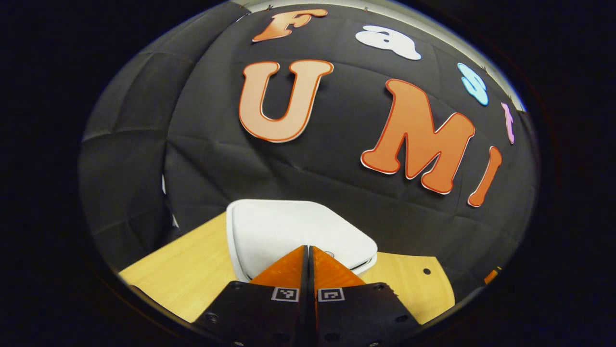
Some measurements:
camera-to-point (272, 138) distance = 44.0 centimetres
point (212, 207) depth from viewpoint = 63.7 centimetres
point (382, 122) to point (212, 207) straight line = 80.4 centimetres
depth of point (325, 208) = 32.7 centimetres
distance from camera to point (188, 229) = 64.7 centimetres
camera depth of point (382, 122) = 36.2 centimetres
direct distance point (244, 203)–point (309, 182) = 25.5 centimetres
